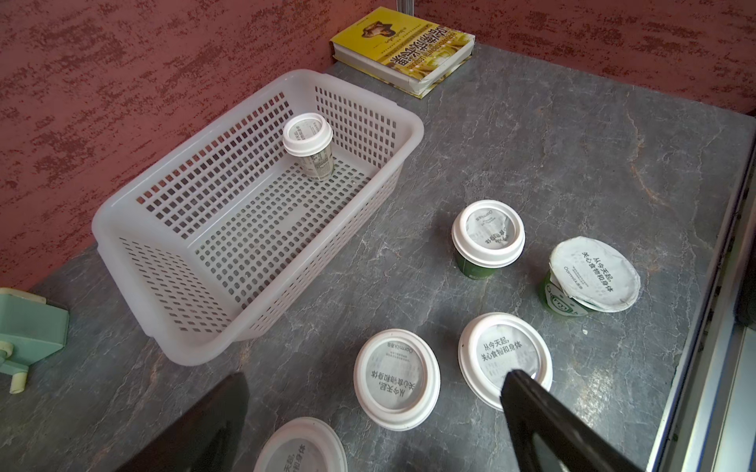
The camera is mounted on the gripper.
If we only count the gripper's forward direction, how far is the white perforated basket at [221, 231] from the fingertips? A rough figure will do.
30 centimeters
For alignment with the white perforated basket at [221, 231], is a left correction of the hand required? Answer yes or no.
yes
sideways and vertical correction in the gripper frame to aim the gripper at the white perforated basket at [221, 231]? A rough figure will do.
left 24 centimeters, down 9 centimeters
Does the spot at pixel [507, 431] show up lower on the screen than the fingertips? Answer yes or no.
yes
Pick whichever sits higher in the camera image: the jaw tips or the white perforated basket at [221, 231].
the white perforated basket at [221, 231]
